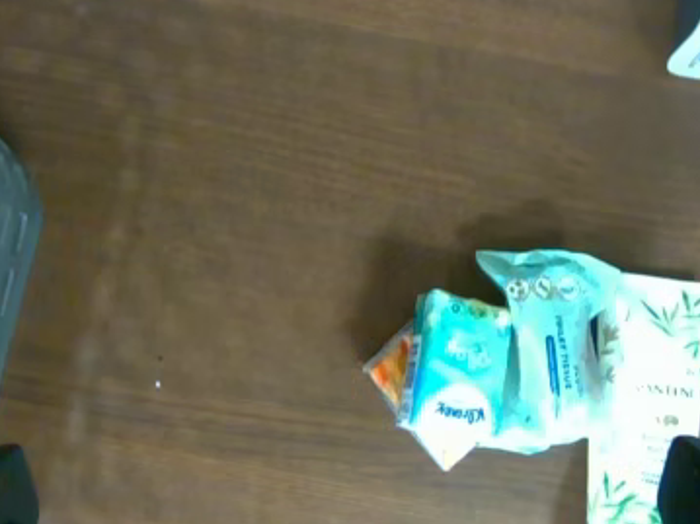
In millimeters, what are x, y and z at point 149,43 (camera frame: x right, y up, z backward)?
(-128, 139, -399)

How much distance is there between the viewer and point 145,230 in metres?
0.391

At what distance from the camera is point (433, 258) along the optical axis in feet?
1.291

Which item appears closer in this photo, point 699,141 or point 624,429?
point 624,429

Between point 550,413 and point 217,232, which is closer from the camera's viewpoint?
point 550,413

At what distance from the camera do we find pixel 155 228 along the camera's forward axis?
0.391 metres

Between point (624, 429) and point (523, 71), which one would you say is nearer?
point (624, 429)

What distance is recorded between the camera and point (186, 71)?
0.398 meters

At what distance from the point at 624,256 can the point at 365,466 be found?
207mm

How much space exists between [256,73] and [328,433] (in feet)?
0.750

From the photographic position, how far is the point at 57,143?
393 mm

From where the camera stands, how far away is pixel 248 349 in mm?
388

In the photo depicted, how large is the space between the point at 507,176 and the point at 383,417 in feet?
0.554

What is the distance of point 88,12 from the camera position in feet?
1.312

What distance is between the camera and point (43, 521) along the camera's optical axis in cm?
37.8

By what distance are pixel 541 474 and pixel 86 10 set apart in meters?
0.406

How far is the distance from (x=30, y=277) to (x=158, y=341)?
0.291ft

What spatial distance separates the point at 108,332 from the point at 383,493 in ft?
0.635

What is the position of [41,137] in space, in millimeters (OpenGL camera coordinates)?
(-193, 78, -393)

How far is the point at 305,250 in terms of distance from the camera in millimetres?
392

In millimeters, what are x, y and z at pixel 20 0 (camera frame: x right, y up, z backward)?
(-211, 167, -399)
